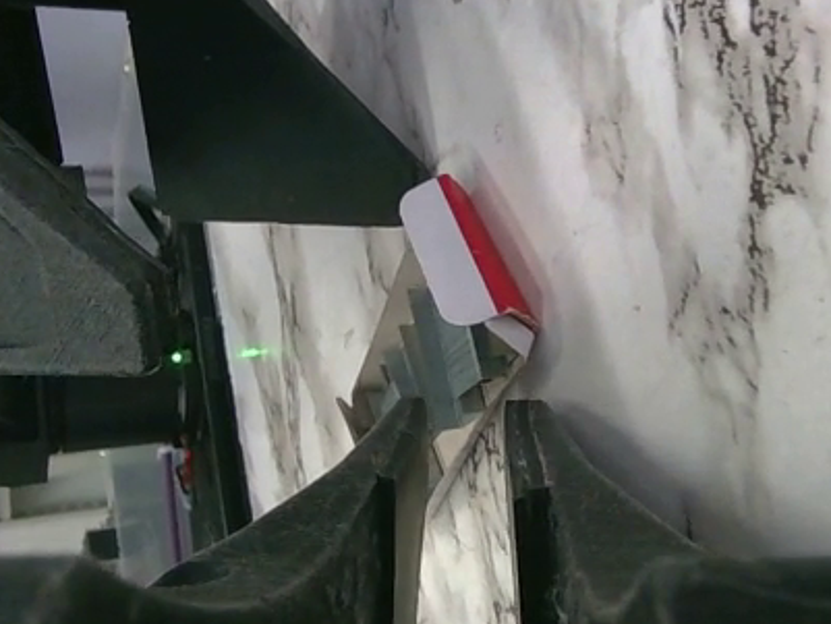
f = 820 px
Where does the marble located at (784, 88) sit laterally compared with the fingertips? 4.2 cm right
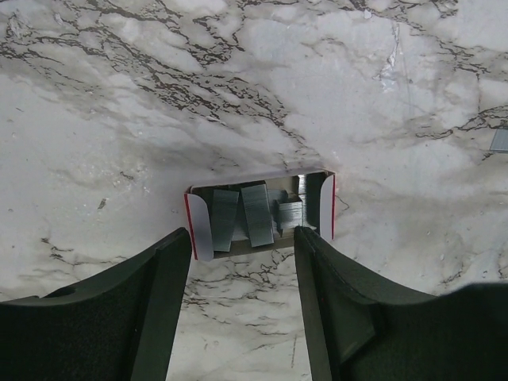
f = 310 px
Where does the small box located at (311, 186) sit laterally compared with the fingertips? 3.5 cm right
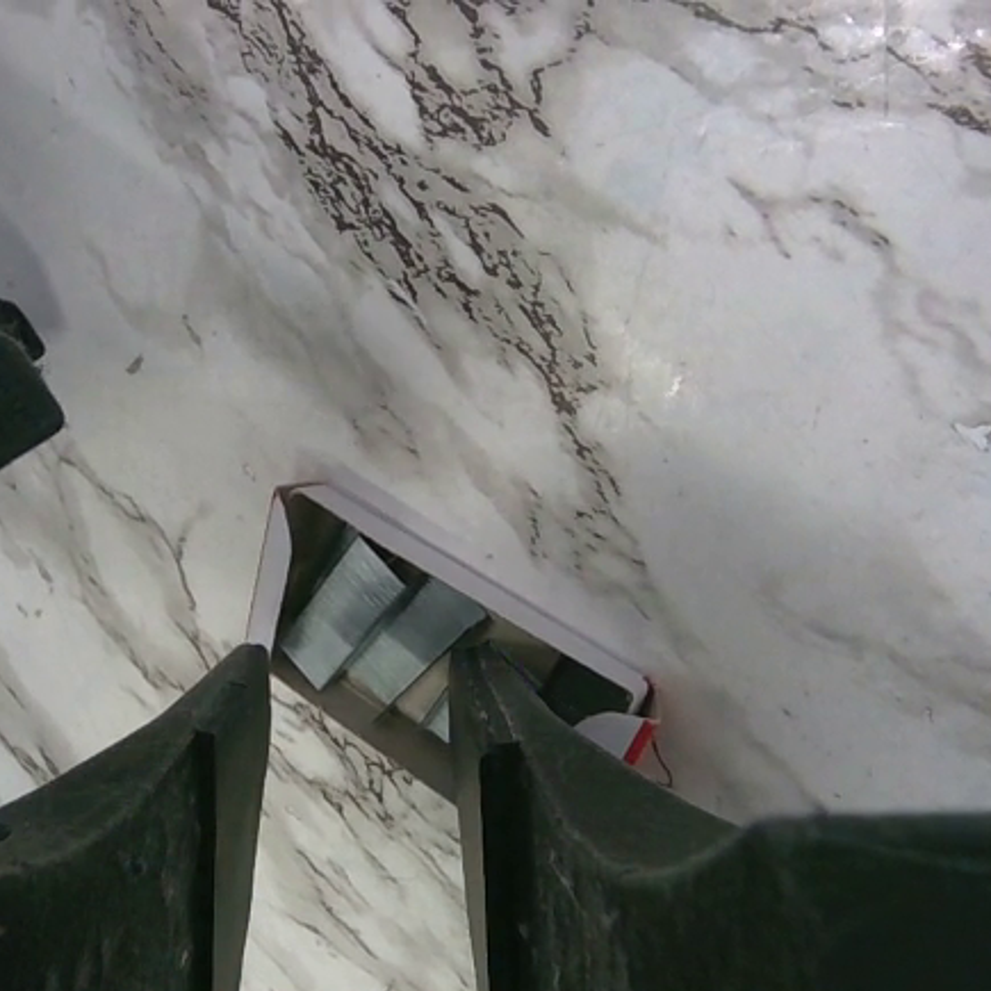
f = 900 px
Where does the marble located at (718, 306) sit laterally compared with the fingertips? 4.7 cm right
